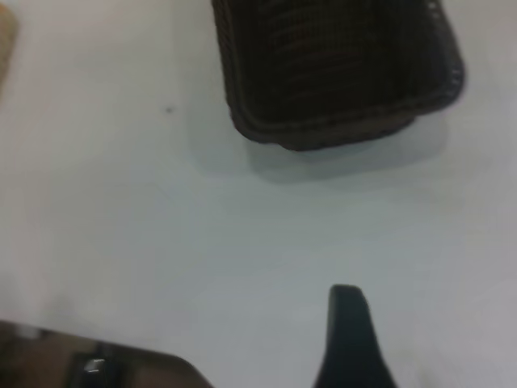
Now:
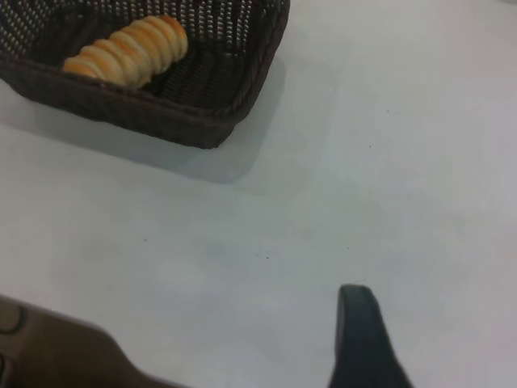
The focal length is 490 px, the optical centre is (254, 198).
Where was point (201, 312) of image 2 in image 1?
[268, 329]
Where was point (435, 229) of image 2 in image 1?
[502, 206]
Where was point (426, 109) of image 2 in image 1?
[480, 63]
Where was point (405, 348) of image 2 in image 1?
[481, 342]
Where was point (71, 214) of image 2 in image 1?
[128, 245]
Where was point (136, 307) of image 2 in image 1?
[206, 331]
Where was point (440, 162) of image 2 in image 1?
[502, 125]
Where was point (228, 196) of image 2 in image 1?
[276, 201]
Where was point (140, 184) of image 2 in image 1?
[187, 203]
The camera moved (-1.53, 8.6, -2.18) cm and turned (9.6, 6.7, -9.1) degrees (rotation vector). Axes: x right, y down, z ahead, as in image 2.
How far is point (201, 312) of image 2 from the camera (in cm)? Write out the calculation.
Same point in image 1: (268, 329)
Lens distortion: small
With the camera's turn undone = (268, 329) rotated by (-9.6, -6.7, 9.1) degrees = (181, 419)
Disparity in y = 419 - 312 = 107 px
Pixels from centre = 419 - 198 = 221 px
Depth = (focal length * move down - pixels from centre * move ahead) / disparity = (490 * 8.6 - 221 * (-2.18)) / 107 = (4214 - (-481.78)) / 107 = 4695.78 / 107 = 43.9 cm
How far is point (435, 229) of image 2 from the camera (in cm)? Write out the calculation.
Same point in image 1: (502, 206)
Lens distortion: small
With the camera's turn undone = (502, 206) rotated by (-9.6, -6.7, 9.1) degrees = (428, 320)
Disparity in y = 320 - 229 = 91 px
Pixels from centre = 320 - 198 = 122 px
Depth = (focal length * move down - pixels from centre * move ahead) / disparity = (490 * 8.6 - 122 * (-2.18)) / 91 = (4214 - (-265.96)) / 91 = 4479.96 / 91 = 49.2 cm
